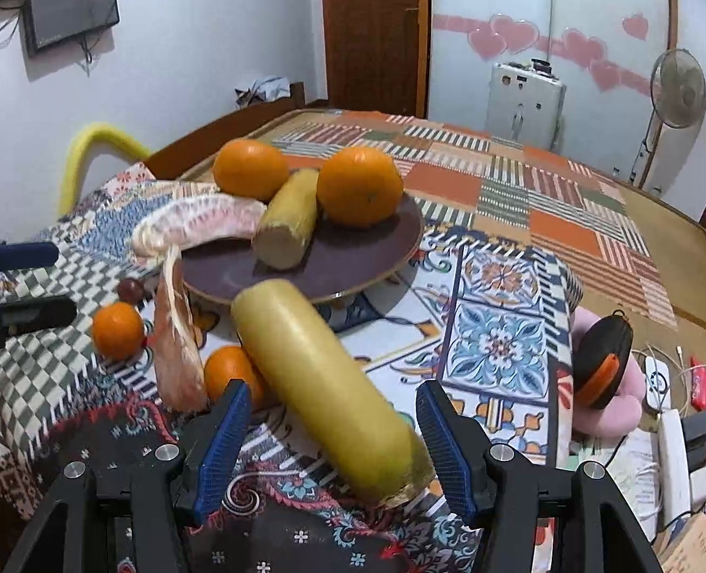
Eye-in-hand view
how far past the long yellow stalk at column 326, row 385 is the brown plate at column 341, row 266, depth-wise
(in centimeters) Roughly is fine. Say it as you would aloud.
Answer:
Ten centimetres.
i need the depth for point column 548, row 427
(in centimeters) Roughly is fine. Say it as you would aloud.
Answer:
Fifteen centimetres.
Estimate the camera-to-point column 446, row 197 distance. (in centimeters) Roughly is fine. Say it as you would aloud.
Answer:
Seventy centimetres.
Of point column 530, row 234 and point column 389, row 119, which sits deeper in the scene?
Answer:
Point column 389, row 119.
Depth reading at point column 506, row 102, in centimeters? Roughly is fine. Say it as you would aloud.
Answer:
One hundred thirty-three centimetres.
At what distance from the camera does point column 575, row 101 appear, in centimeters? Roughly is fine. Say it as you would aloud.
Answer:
One hundred thirty-eight centimetres.
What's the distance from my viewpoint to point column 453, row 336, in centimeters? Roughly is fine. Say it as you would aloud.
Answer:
Nineteen centimetres.
